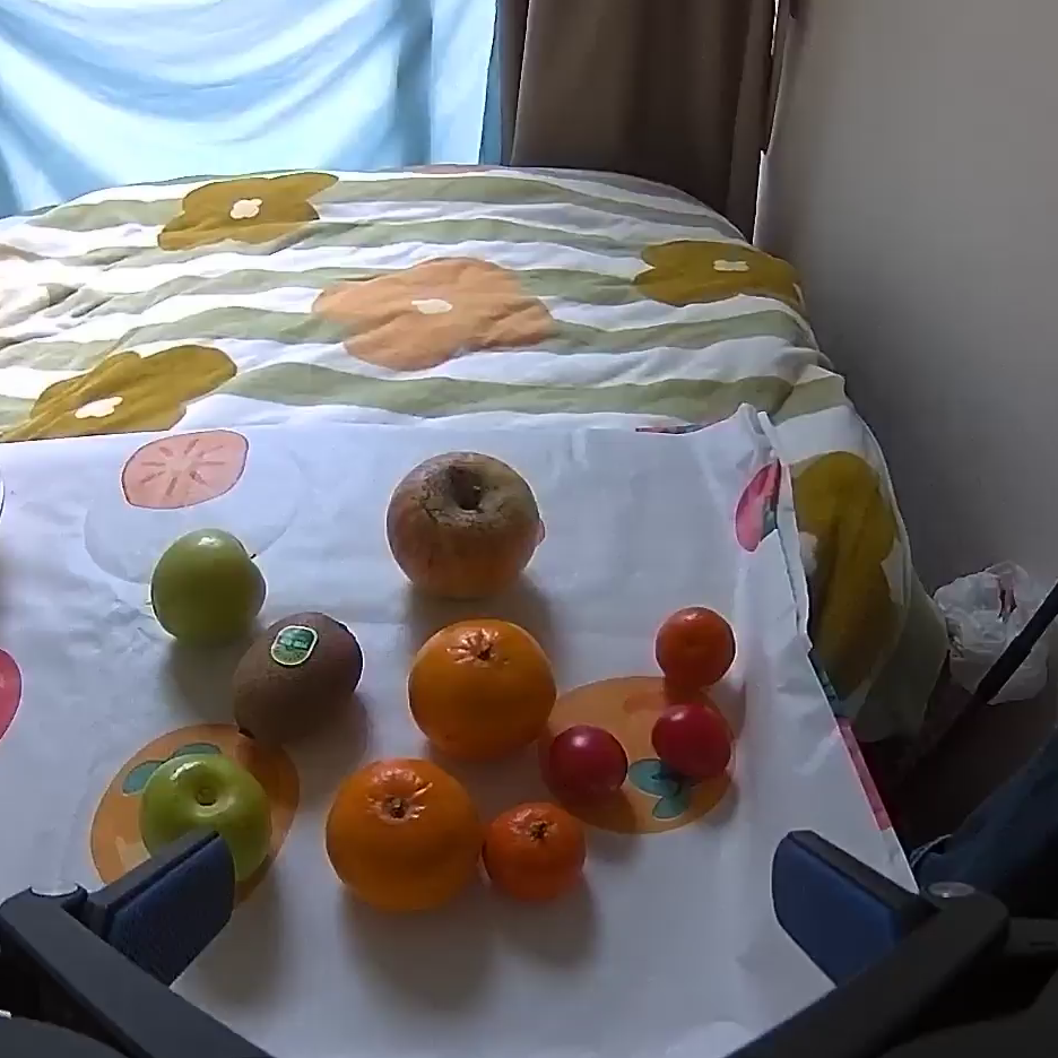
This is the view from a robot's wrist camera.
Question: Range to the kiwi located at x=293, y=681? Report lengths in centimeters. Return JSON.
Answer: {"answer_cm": 34.8}

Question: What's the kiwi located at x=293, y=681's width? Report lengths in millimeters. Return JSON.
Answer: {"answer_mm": 62}

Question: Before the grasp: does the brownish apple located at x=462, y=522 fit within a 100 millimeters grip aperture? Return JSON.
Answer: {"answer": true}

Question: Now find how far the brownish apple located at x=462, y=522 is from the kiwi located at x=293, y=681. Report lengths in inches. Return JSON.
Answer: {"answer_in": 4.2}

